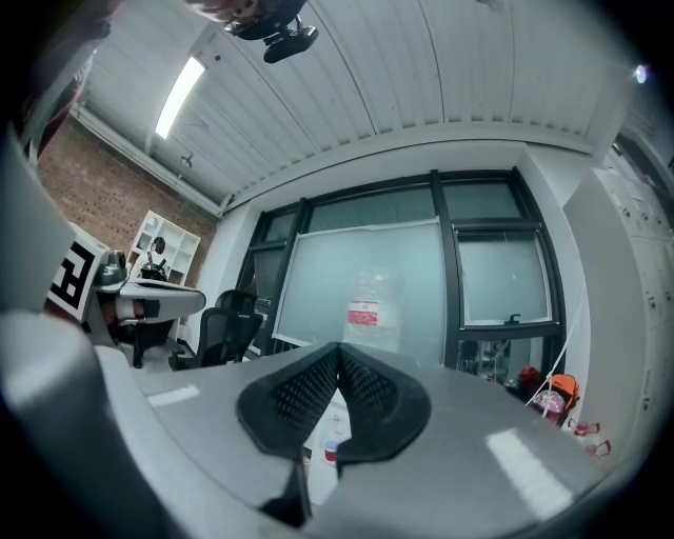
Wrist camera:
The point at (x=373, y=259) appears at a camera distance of 5 feet.
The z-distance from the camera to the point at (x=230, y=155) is 6 feet.
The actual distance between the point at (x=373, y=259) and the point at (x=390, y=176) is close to 3 feet.
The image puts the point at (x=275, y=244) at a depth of 7 feet.
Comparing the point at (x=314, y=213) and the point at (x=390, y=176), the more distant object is the point at (x=314, y=213).
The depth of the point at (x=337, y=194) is 6 feet.
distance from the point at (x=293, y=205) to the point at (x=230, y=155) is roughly 4 feet
